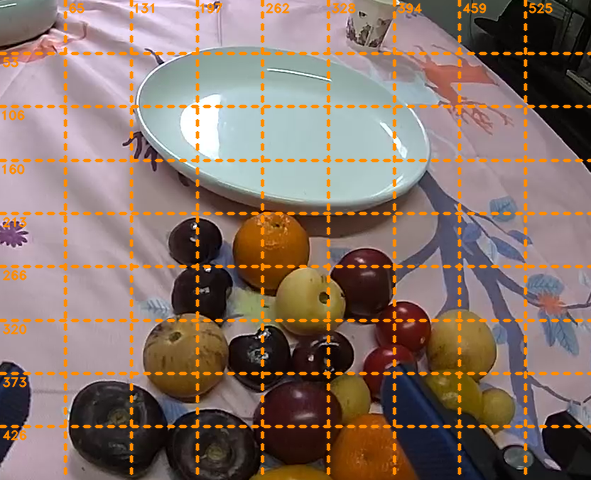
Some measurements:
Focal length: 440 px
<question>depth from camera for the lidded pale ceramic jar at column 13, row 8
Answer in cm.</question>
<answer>~42.6 centimetres.</answer>
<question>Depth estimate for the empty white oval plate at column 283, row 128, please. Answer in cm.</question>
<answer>~39.0 centimetres.</answer>
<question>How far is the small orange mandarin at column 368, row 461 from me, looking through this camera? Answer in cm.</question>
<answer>~17.5 centimetres.</answer>
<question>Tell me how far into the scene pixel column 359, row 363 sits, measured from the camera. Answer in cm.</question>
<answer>~24.4 centimetres.</answer>
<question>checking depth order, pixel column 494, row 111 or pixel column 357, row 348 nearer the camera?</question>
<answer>Pixel column 357, row 348.</answer>
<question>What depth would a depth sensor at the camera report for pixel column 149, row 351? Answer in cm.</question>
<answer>~19.5 centimetres.</answer>
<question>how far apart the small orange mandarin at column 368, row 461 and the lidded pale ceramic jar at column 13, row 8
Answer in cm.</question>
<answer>~61.9 centimetres.</answer>
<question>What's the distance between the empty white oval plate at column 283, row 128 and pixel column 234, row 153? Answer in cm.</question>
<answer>~6.4 centimetres.</answer>
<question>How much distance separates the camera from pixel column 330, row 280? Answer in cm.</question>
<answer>~24.0 centimetres.</answer>
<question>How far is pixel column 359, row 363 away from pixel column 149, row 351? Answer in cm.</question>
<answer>~11.9 centimetres.</answer>
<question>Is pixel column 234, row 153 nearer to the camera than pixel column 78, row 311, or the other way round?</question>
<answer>Pixel column 78, row 311.</answer>
